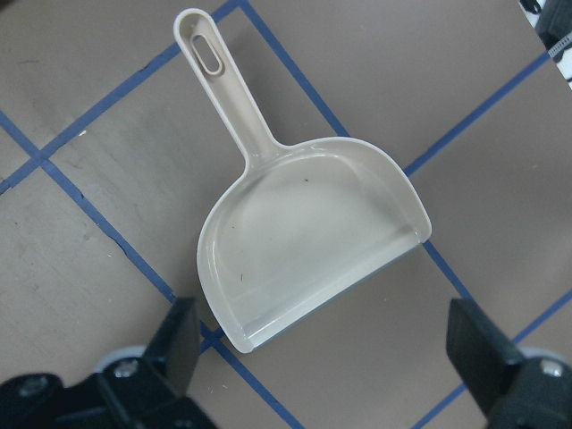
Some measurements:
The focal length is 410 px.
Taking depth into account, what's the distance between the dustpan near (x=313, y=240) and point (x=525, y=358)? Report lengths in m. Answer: 0.32 m
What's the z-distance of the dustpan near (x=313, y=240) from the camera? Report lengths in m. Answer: 0.42 m
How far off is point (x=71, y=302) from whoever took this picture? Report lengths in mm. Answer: 392 mm
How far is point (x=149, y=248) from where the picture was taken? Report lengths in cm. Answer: 40 cm
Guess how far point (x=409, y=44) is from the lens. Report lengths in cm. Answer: 43 cm
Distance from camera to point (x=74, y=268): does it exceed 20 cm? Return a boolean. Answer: True
